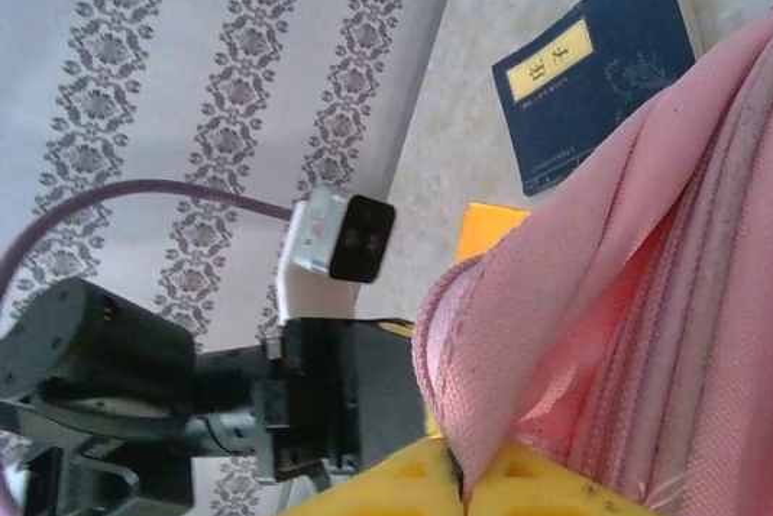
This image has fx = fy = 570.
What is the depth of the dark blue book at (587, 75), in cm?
48.6
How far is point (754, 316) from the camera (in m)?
0.10
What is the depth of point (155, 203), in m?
0.66
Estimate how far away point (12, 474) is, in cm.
31.1
